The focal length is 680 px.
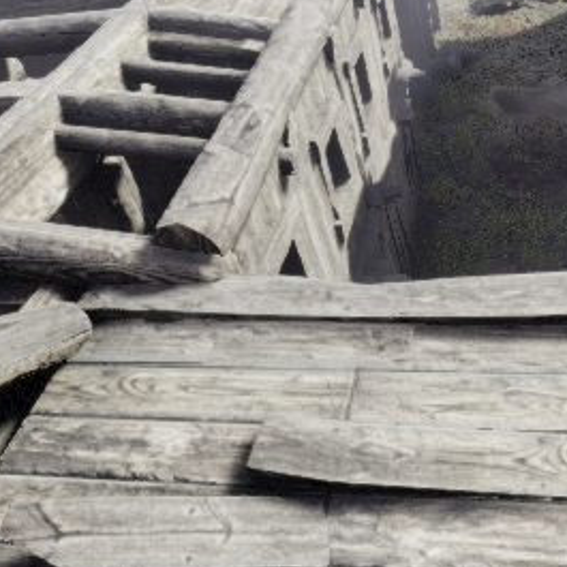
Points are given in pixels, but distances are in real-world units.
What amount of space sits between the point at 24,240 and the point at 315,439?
2897mm

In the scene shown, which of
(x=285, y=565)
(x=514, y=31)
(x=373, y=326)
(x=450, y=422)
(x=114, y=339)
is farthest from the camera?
(x=514, y=31)

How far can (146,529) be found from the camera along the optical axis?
3691mm

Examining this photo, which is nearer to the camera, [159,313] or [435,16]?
[159,313]

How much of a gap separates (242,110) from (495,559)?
14.7 feet

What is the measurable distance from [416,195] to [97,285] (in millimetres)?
9741

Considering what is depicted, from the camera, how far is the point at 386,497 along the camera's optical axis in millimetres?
3599

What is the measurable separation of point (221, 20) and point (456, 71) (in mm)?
11130

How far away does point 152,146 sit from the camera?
6.92 m

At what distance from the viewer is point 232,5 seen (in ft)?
30.8

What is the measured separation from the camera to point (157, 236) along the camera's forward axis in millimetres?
5302

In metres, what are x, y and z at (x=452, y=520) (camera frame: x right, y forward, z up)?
(0.87, 3.39, -1.20)

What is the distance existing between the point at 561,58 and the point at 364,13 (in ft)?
35.9

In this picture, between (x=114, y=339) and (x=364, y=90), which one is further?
(x=364, y=90)

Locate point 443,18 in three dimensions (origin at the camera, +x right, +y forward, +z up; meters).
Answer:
(5.38, 21.91, 8.80)

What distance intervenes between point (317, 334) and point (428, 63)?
15695 millimetres

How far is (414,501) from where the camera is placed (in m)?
3.53

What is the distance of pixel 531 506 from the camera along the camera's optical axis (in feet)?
10.9

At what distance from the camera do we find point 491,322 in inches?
166

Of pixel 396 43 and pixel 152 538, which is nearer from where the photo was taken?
pixel 152 538

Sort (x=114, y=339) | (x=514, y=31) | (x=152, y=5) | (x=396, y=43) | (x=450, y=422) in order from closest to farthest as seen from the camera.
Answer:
(x=450, y=422)
(x=114, y=339)
(x=152, y=5)
(x=396, y=43)
(x=514, y=31)

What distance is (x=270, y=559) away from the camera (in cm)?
349

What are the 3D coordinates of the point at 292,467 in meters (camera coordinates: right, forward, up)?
(0.08, 3.75, -0.98)
